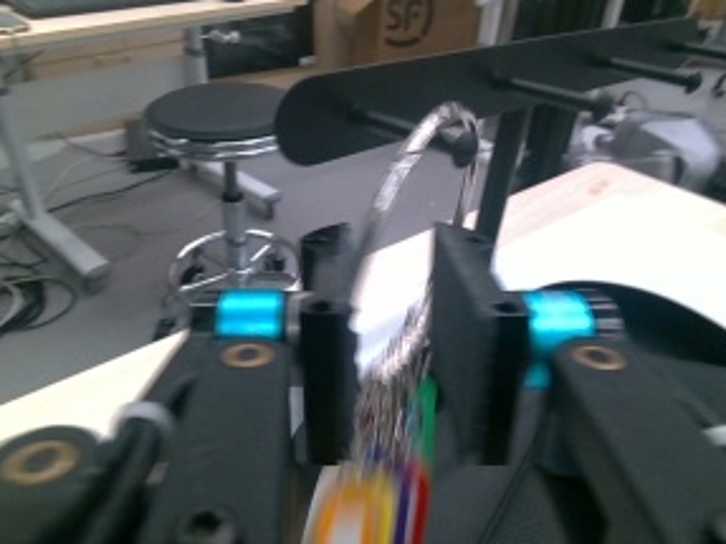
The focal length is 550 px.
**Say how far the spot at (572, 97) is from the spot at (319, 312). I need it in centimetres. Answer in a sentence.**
The segment joining the spot at (572, 97) and the spot at (319, 312) has a length of 13.4 cm.

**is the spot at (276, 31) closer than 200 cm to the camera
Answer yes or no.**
no

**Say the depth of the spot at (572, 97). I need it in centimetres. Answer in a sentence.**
The spot at (572, 97) sits 17.5 cm from the camera.

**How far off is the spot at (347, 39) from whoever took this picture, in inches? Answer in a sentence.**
Seen from the camera, the spot at (347, 39) lies at a depth of 102.7 in.

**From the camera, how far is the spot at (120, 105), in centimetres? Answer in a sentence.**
From the viewpoint of this photo, the spot at (120, 105) is 158.8 cm away.

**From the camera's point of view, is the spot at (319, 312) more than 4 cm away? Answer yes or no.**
yes

